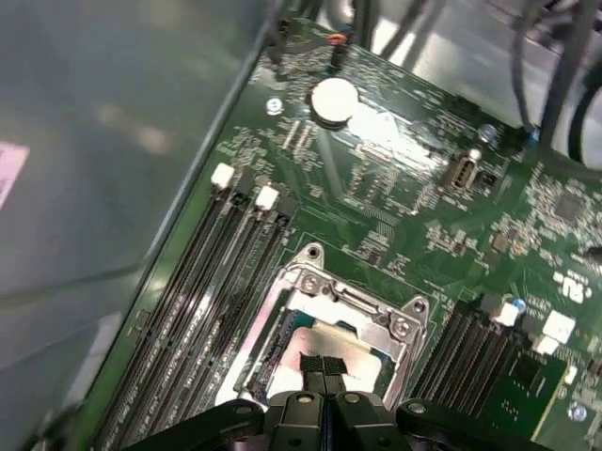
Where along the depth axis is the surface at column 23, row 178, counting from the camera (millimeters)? 71 mm.
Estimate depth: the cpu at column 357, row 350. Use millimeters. 167 mm.
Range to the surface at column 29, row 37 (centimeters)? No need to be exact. 6 cm.
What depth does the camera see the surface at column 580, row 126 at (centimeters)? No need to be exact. 18 cm.
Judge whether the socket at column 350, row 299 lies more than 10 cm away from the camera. Yes.
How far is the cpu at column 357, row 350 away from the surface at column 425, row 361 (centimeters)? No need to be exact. 4 cm.
